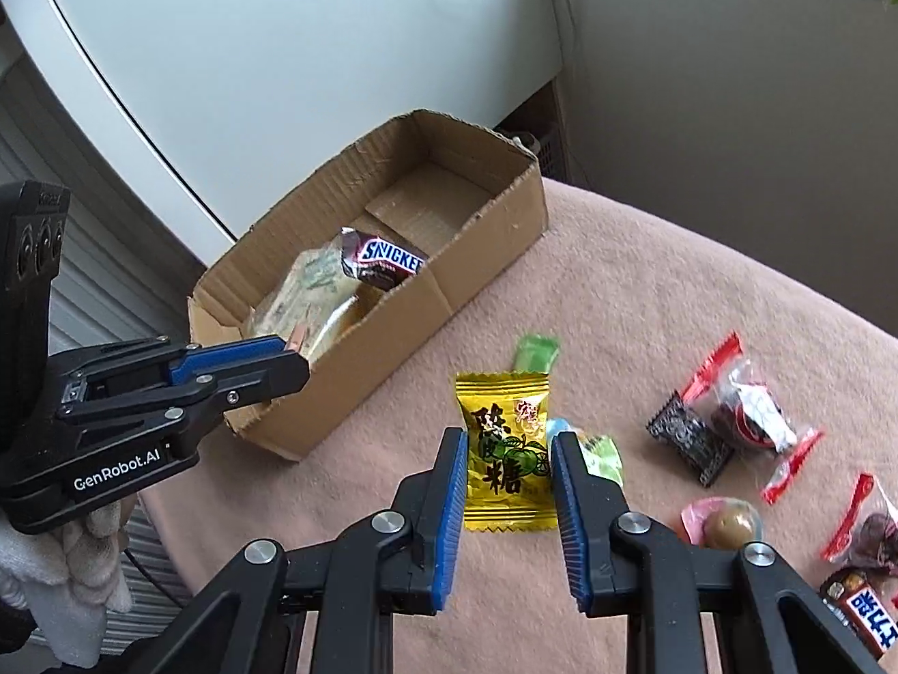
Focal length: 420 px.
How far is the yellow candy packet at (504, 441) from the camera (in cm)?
12.5
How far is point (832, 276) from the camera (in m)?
0.62
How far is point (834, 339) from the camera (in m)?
0.21
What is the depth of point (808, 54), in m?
0.36
